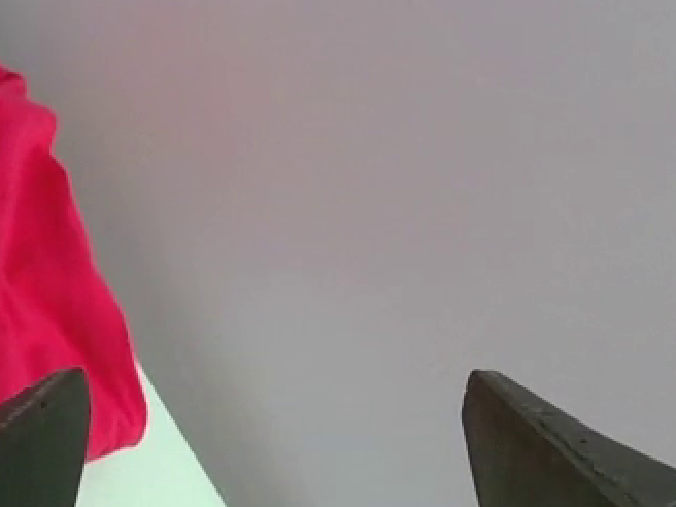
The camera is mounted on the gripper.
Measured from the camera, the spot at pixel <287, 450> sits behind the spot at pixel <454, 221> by 0.080 metres.
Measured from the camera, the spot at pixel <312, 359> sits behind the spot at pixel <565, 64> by 0.091 metres.
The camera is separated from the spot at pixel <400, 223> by 0.505 metres.
